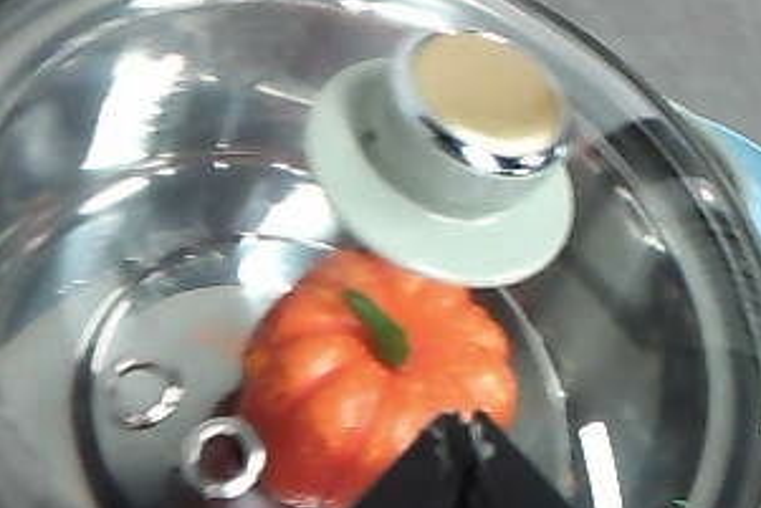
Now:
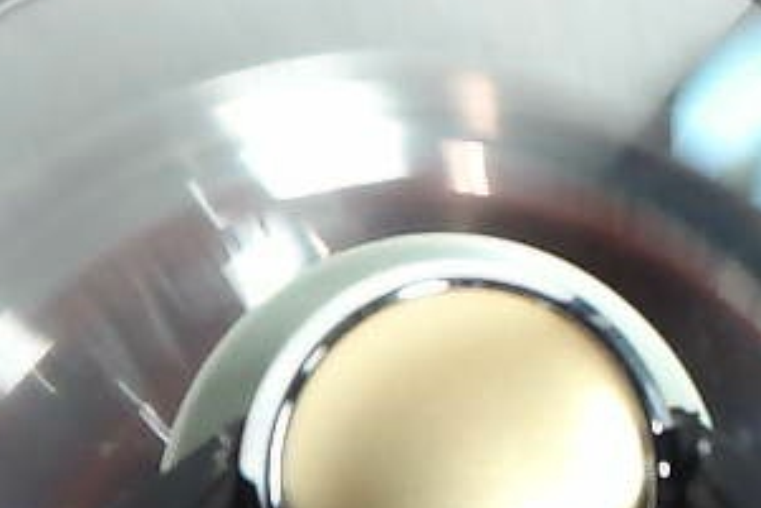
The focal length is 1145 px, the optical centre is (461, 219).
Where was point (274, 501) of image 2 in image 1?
moved
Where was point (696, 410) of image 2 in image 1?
moved
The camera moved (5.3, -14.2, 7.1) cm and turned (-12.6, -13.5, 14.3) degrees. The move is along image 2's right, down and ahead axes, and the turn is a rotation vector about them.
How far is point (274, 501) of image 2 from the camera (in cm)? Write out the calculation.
Match in image 1: it moved, so can't triangulate
Estimated depth ≈ 10.8 cm
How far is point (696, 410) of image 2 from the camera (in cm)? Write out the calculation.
Match in image 1: it moved, so can't triangulate
Estimated depth ≈ 12.0 cm
